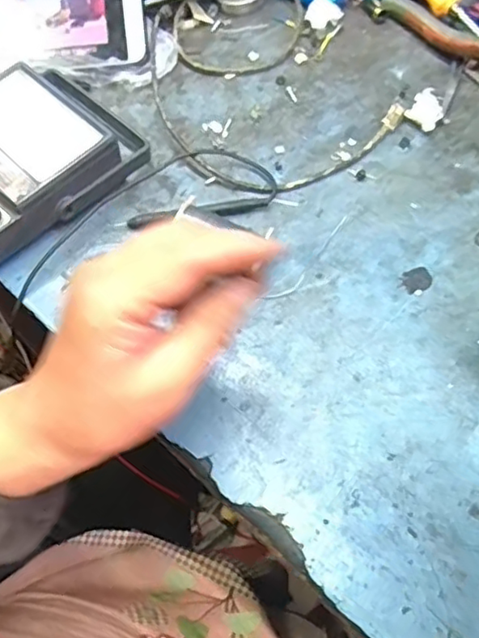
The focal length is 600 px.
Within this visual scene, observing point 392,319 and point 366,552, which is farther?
point 392,319

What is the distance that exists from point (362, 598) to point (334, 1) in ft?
1.529

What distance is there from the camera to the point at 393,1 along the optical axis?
1.735 ft

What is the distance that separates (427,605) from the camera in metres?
0.317

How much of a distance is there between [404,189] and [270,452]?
8.61 inches

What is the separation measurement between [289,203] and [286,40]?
0.170 meters

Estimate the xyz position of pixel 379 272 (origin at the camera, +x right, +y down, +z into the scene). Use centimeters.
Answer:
(9.3, -3.1, 41.6)

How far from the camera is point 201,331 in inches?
11.08

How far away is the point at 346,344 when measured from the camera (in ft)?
1.277

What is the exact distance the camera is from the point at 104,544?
442 millimetres

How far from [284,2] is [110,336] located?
413 mm

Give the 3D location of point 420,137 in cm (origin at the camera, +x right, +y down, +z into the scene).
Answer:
(13.4, -13.6, 47.2)

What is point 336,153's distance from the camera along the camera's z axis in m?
0.465

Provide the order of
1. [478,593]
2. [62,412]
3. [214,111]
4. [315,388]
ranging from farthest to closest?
[214,111]
[315,388]
[478,593]
[62,412]

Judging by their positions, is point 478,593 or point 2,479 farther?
point 478,593

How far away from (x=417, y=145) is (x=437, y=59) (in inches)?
3.63

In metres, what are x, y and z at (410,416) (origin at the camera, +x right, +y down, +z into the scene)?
(0.101, 0.058, 0.367)

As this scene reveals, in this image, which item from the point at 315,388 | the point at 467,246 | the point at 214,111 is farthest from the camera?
the point at 214,111

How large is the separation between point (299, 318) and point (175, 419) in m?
0.106

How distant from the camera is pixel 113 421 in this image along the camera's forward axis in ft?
0.908

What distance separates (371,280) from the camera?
413 millimetres

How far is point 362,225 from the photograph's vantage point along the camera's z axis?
1.429 ft

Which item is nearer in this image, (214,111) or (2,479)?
(2,479)
